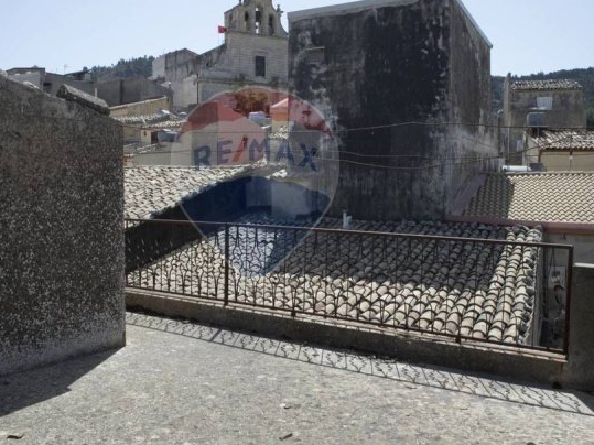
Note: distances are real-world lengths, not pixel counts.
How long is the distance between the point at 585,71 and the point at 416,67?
217 feet

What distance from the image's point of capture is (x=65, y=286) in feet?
15.4

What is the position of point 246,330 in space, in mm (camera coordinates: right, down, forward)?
(-595, 1257, 6190)

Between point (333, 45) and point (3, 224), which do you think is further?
point (333, 45)

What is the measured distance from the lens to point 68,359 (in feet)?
15.7

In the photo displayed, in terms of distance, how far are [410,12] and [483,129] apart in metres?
4.44

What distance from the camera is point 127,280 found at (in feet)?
25.1

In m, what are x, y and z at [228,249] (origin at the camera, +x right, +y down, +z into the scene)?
(-0.86, 0.34, 6.64)

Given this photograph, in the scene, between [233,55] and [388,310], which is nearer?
[388,310]

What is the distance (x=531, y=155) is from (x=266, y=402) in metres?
24.0

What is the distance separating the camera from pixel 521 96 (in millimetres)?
37998

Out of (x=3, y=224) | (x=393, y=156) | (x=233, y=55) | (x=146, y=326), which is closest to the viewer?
(x=3, y=224)

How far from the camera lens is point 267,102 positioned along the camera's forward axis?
34.1m

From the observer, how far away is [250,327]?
6198mm

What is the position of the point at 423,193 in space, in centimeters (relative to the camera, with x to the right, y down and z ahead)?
(295, -69, 1290)

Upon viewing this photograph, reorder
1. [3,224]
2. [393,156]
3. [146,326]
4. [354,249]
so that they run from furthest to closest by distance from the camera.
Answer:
[393,156], [354,249], [146,326], [3,224]

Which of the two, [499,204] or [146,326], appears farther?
[499,204]

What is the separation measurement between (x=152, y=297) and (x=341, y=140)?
791 centimetres

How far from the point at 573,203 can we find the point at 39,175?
1244 cm

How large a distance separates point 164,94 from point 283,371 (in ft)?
129

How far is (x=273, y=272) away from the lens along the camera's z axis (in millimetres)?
7184

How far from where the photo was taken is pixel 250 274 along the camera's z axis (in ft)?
25.6

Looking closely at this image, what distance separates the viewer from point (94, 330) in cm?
503
